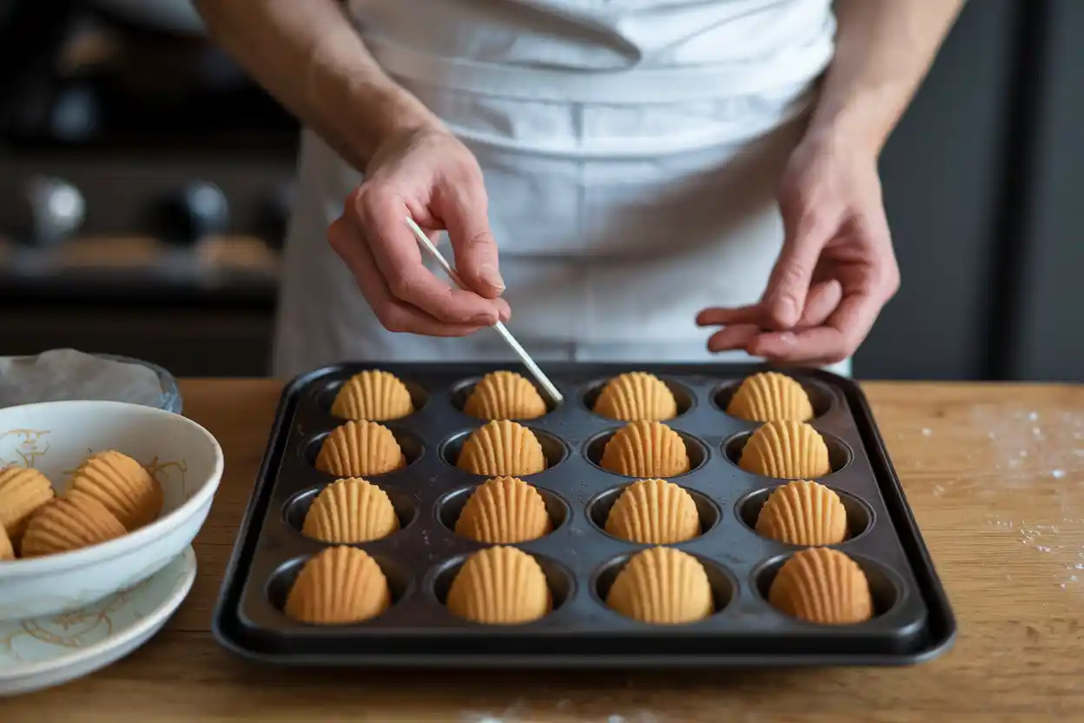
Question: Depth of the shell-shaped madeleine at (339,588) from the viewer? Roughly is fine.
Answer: 91 cm

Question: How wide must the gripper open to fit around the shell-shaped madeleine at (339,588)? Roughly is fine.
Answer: 5 cm

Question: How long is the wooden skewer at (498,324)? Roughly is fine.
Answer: 15 cm

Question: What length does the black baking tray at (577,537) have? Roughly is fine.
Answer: 37 cm

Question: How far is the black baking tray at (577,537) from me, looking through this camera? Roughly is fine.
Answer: 97 cm

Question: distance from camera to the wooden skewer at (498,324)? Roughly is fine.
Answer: 107 cm

